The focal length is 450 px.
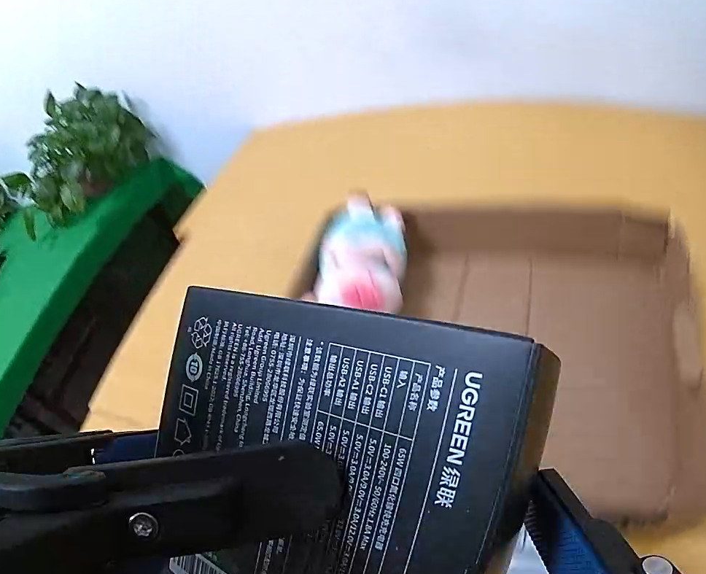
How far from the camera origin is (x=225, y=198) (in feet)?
3.05

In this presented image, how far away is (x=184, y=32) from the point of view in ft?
3.18

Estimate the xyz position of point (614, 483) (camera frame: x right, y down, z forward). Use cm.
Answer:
(24.9, 17.7, 34.3)

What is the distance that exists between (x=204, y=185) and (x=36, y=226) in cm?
65.6

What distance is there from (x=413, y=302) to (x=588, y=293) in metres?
0.22

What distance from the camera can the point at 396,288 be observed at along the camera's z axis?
0.52 metres

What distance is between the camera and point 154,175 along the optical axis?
126.6 cm

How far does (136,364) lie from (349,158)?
1.830ft

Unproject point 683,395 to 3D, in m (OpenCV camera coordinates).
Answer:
(0.321, 0.094, 0.342)

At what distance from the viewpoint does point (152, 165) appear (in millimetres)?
1259

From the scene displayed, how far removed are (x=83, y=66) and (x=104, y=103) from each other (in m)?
0.20

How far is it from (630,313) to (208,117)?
115.4 cm

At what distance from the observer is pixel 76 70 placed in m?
1.11

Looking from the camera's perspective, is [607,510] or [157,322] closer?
[607,510]

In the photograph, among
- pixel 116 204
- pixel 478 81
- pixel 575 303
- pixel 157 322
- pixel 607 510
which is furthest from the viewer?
pixel 116 204

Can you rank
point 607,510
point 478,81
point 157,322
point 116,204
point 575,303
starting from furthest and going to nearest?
point 116,204, point 478,81, point 157,322, point 575,303, point 607,510

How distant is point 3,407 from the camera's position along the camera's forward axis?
2.587ft

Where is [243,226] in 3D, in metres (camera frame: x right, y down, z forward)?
(-0.203, -0.116, 0.826)

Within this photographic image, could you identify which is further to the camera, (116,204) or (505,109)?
(116,204)

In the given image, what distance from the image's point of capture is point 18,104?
1.28 meters

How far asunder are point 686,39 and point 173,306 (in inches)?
43.97

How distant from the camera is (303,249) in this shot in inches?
28.41

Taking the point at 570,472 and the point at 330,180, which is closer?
the point at 570,472
